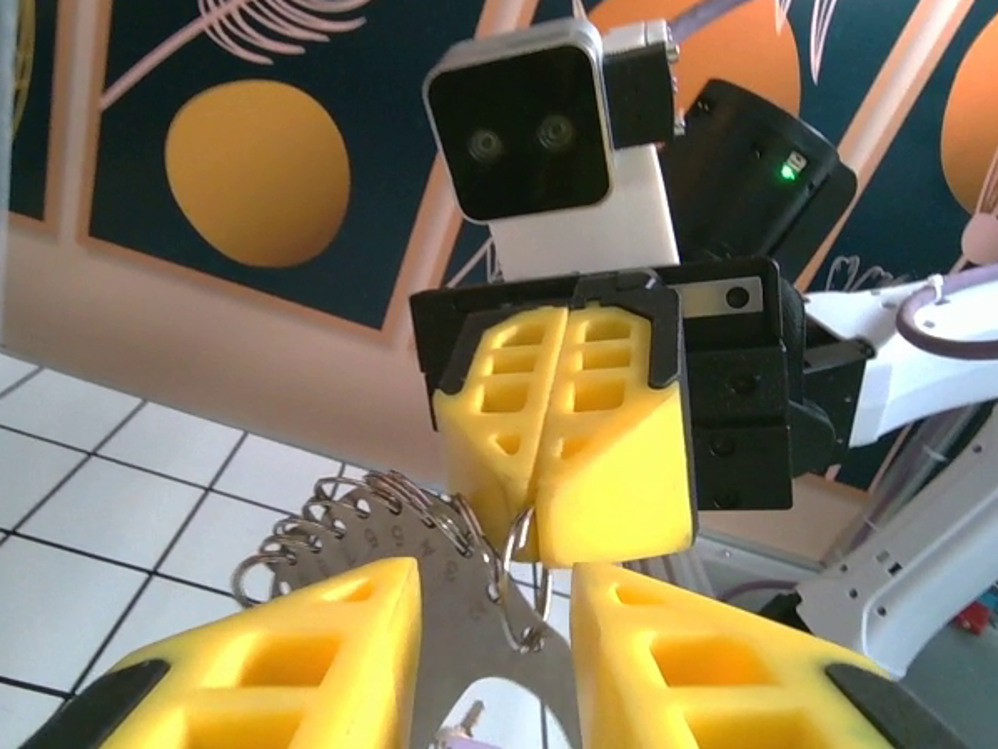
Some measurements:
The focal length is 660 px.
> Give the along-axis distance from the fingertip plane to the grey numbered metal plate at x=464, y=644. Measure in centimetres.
1.7
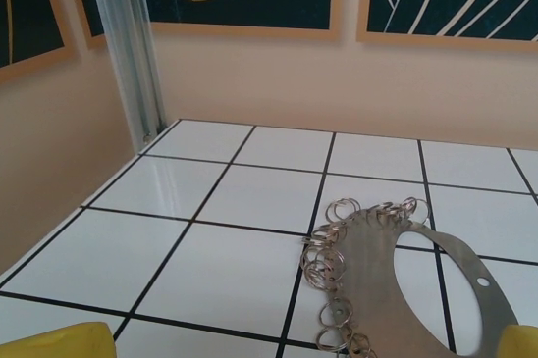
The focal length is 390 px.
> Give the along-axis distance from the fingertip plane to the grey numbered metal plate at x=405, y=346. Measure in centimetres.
9.7
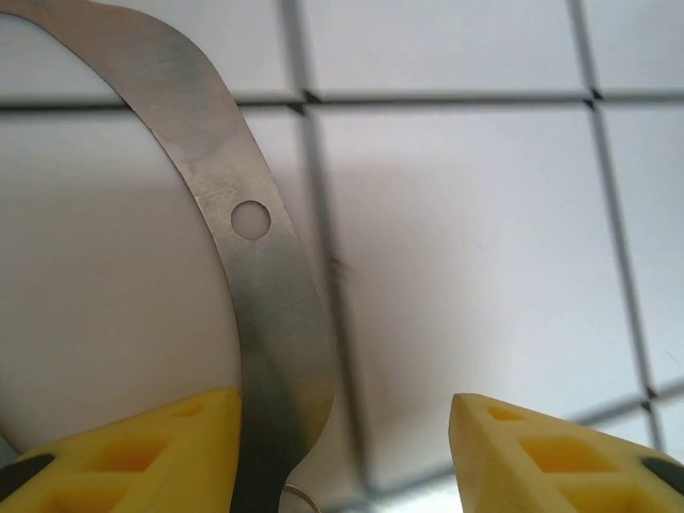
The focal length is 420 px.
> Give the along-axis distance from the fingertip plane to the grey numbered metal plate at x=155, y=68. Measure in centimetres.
3.5
